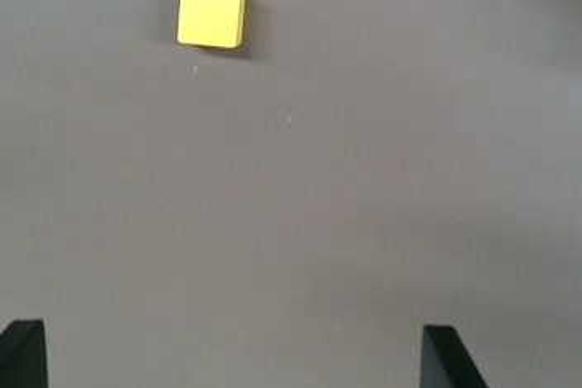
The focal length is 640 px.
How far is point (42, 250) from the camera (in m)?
0.621
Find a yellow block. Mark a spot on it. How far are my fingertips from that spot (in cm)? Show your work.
Where the fingertips would meet: pixel (239, 340), depth ~ 16.4 cm
Yellow block: pixel (209, 7), depth ~ 53.2 cm
Forward = object depth - fingertip depth = 53.2 - 16.4 = 36.8 cm
Right of the fingertips ~ -5.0 cm
Down from the fingertips ~ -14.4 cm
Distance = sqrt(forward**2 + right**2 + down**2) = sqrt(36.8**2 + (-5.0)**2 + (-14.4)**2) = 39.8 cm
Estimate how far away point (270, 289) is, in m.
0.619
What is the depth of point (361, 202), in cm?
60.4
